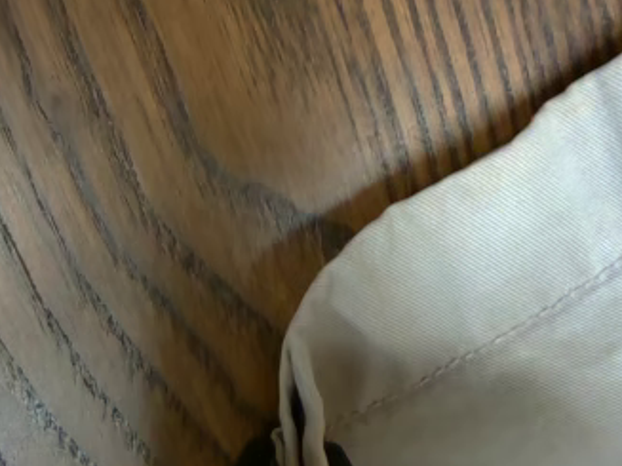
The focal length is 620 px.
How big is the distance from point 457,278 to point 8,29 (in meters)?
0.072

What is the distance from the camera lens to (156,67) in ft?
0.283

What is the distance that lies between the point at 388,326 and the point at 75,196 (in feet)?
0.161

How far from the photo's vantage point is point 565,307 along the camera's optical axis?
95 millimetres

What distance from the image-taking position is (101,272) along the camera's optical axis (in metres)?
0.089

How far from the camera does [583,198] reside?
93mm

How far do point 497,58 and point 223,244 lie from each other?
0.048 metres

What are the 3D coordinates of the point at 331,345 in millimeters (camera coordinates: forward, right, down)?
(91, 3, 17)

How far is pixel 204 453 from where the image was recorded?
0.094 meters

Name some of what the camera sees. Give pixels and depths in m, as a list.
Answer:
- hem (596, 271): 0.095 m

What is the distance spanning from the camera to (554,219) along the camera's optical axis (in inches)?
3.66

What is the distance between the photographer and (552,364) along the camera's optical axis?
96 millimetres

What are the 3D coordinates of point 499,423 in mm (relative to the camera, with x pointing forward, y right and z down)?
(96, 29, 30)

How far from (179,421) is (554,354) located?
5.9cm

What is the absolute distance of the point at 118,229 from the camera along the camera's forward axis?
0.291 feet
